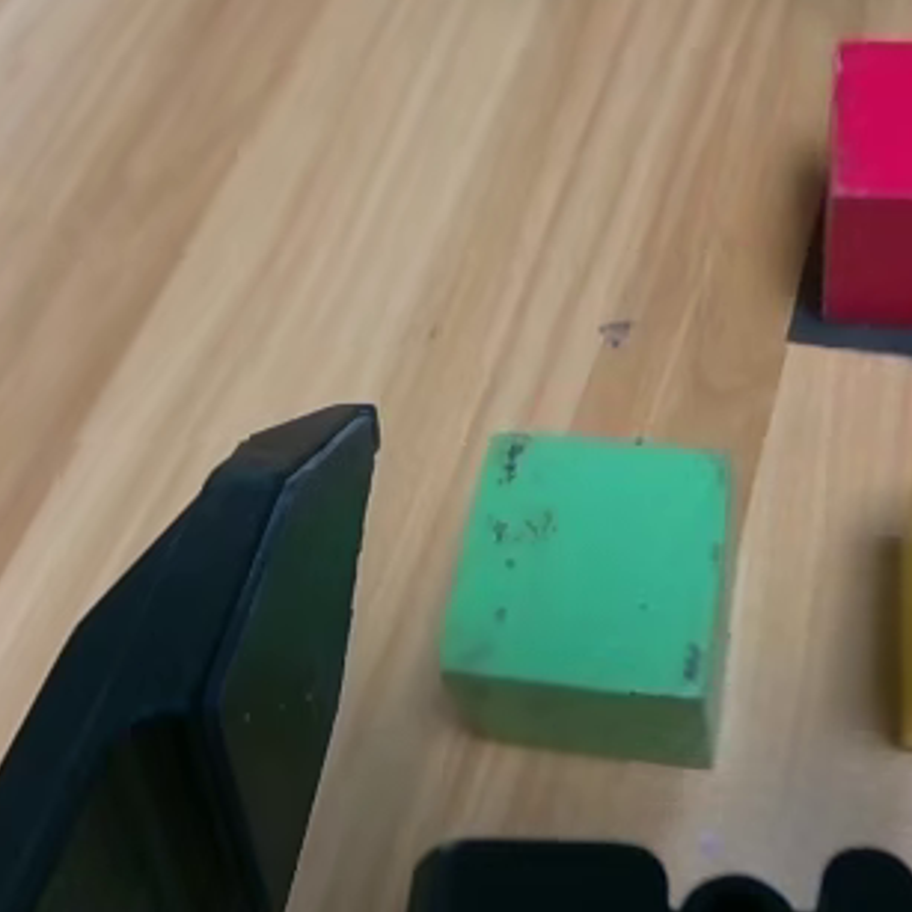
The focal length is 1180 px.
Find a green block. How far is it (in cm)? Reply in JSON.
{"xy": [586, 604], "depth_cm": 16.9}
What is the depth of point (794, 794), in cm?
18.9
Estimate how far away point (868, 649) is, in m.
0.202
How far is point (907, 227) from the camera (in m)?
0.211
